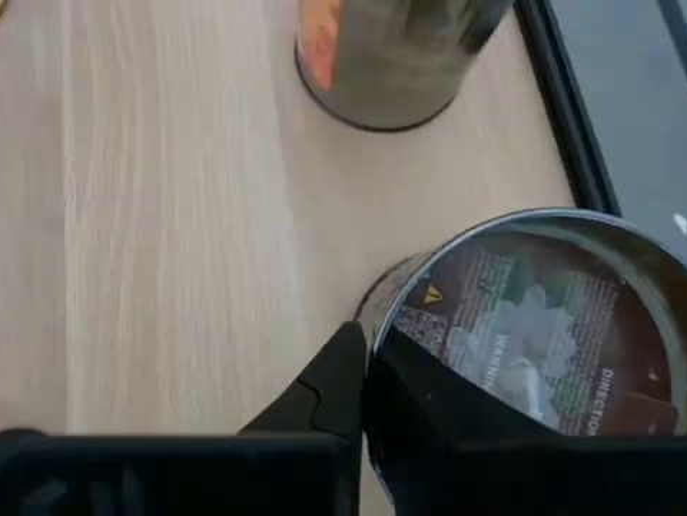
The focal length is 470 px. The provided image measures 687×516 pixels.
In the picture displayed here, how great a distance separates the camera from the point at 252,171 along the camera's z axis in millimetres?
193

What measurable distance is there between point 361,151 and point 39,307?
25.5cm

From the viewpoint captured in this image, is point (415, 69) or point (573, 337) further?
point (415, 69)

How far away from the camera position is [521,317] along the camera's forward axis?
12.1 centimetres

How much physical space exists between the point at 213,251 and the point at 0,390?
0.739ft

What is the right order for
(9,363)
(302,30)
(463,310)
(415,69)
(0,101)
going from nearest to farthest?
1. (463,310)
2. (415,69)
3. (302,30)
4. (9,363)
5. (0,101)

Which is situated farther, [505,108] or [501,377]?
[505,108]

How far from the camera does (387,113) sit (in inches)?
7.39

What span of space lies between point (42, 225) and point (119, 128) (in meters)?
0.181

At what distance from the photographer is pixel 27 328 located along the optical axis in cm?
30.1

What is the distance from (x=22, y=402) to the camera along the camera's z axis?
290 mm

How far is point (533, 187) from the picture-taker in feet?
0.690

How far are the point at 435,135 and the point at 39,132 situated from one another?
30.3cm

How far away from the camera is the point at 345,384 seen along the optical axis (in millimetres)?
72

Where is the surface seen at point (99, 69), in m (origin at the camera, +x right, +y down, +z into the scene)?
(-0.107, -0.082, 0.194)

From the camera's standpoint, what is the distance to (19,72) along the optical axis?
0.343 m

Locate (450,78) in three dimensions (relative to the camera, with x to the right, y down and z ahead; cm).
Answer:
(3.8, -6.4, 16.7)

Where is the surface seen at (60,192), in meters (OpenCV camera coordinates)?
(-0.209, -0.048, 0.326)

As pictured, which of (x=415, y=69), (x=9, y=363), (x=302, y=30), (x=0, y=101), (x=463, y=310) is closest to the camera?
(x=463, y=310)

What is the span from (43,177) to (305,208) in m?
0.250

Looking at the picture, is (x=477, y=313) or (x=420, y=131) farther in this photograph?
(x=420, y=131)

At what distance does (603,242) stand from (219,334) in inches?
5.14

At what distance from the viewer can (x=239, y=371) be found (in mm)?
174
